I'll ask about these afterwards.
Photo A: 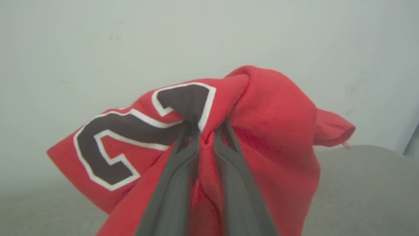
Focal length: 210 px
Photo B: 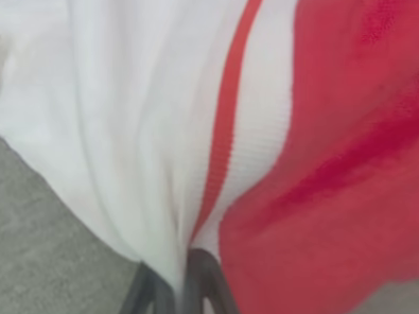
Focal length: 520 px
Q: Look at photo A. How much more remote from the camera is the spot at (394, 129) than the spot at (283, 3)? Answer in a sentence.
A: The spot at (394, 129) sits deeper in the scene than the spot at (283, 3), by 0.425 m.
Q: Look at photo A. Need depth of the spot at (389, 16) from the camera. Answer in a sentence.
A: The spot at (389, 16) appears at a camera distance of 0.629 m.
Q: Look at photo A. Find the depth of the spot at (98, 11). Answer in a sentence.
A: From where the picture was taken, the spot at (98, 11) is about 0.404 m away.
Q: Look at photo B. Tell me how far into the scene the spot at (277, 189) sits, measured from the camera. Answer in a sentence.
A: The spot at (277, 189) lies at roughly 0.126 m from the camera.
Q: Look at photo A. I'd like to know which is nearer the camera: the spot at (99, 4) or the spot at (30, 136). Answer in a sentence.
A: From the camera's viewpoint, the closer of the spot at (99, 4) and the spot at (30, 136) is the spot at (99, 4).
